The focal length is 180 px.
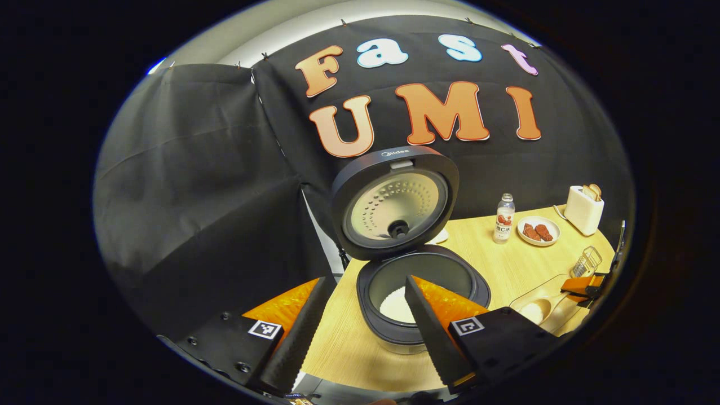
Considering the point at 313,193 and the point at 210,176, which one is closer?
the point at 210,176

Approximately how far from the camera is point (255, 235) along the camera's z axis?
667 mm

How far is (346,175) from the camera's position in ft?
0.800

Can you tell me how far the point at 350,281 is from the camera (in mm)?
551

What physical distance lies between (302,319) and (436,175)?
263 millimetres

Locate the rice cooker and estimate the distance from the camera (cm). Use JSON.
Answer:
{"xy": [393, 278], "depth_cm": 36.9}

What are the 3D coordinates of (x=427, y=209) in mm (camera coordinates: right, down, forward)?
(128, 15, 327)

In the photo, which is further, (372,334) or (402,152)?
(372,334)

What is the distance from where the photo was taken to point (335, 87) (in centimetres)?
68.9

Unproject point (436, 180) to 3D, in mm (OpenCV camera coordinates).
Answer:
(122, -41, 266)

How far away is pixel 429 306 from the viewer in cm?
9.1

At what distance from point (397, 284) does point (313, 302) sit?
1.094 feet

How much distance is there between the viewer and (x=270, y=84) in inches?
30.92

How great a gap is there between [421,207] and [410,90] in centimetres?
59.6

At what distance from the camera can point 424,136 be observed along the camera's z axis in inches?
25.67

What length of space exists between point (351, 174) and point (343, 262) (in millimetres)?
1208

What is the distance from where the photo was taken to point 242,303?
1.655 feet

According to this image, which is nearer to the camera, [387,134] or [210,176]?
[210,176]
